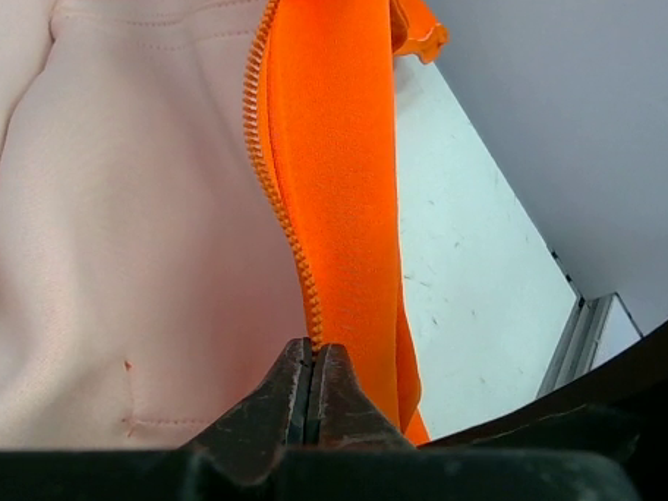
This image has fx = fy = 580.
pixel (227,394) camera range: 225mm
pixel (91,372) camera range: 184mm
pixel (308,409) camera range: 96mm
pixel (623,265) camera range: 604mm
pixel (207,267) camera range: 234mm
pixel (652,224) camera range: 573mm
